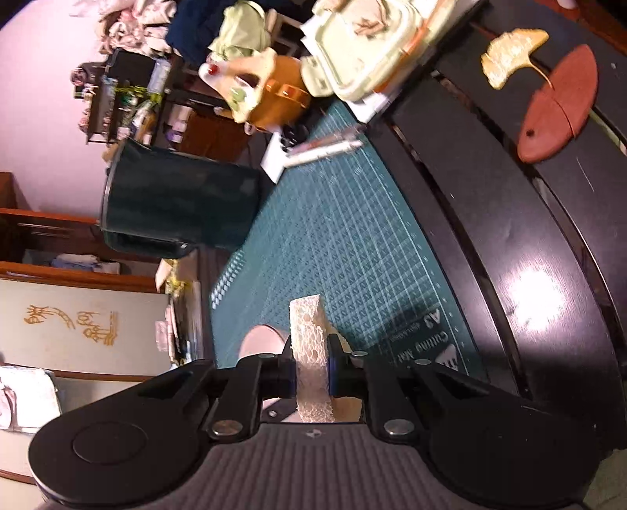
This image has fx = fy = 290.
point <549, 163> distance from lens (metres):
0.11
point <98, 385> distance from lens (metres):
1.30
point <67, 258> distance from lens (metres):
2.22
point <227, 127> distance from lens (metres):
1.72
